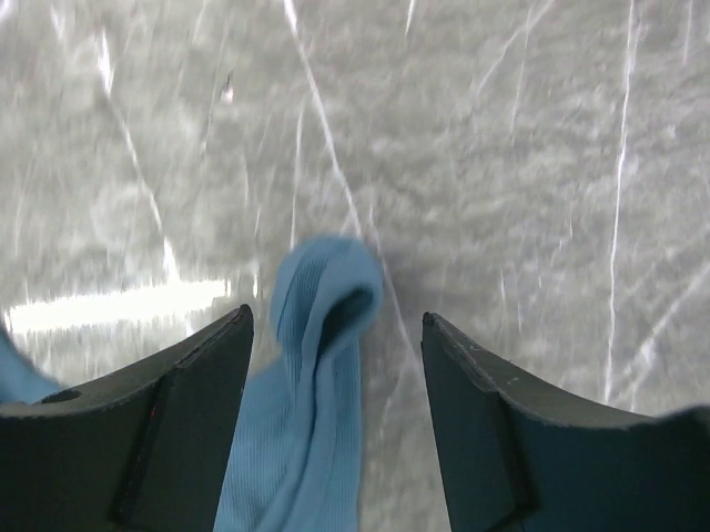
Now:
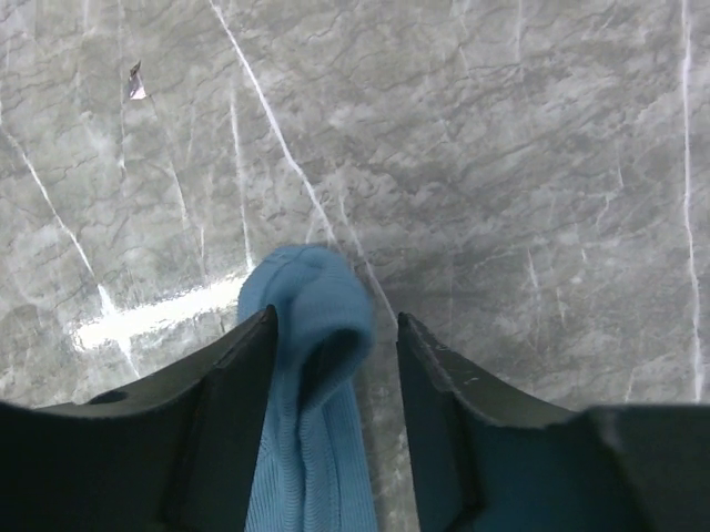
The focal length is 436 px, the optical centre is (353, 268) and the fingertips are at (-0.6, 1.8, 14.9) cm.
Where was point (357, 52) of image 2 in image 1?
[399, 101]
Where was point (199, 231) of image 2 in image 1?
[256, 210]
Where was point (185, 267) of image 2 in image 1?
[239, 237]
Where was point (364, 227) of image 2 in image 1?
[385, 231]
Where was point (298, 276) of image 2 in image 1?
[327, 253]
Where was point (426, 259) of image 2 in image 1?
[427, 264]
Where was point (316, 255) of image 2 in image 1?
[344, 240]
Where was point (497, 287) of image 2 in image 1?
[476, 294]
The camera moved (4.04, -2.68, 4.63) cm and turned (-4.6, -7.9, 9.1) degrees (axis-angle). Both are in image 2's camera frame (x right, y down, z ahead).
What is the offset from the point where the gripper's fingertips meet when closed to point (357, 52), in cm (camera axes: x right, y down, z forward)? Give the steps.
Match in image 1: (399, 101)
Lens distortion: small
With the camera's turn undone = (399, 101) rotated by (4.6, 7.9, -9.1) degrees = (432, 45)
Disparity in x = 432 - 357 = 75 px
Pixels from centre = 432 - 353 = 79 px
Depth = (focal length · move right - pixels from centre · move ahead) / disparity = (436 · 4.04 - 79 · 4.63) / 75 = (1761.44 - 365.77) / 75 = 1395.67 / 75 = 18.6 cm
Right of the camera = (x - centre x) · depth / focal length = (357 - 353) · 18.6 / 436 = 0.2 cm
Down from the camera = (y - centre y) · depth / focal length = (52 - 268) · 18.6 / 436 = -9.2 cm
From the fingertips = (right, down, depth) - fingertips = (0.2, -9.2, 18.6) - (-0.6, 1.8, 14.9) = (0.8, -11.0, 3.7) cm
Is that point where the fingertips would close? no
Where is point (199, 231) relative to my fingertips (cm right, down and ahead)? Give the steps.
Match in image 1: (256, 210)
Lens distortion: small
With the camera's turn undone = (256, 210) rotated by (4.6, 7.9, -9.1) degrees = (306, 187)
Disparity in x = 306 - 199 = 107 px
Pixels from centre = 306 - 353 = -47 px
Depth = (focal length · move right - pixels from centre · move ahead) / disparity = (436 · 4.04 - (-47) · 4.63) / 107 = (1761.44 - (-217.61)) / 107 = 1979.05 / 107 = 18.5 cm
Right of the camera = (x - centre x) · depth / focal length = (199 - 353) · 18.5 / 436 = -6.5 cm
Down from the camera = (y - centre y) · depth / focal length = (231 - 268) · 18.5 / 436 = -1.6 cm
From the fingertips = (right, down, depth) - fingertips = (-6.5, -1.6, 18.5) - (-0.6, 1.8, 14.9) = (-5.9, -3.4, 3.6) cm
Is that point where the fingertips would close? no
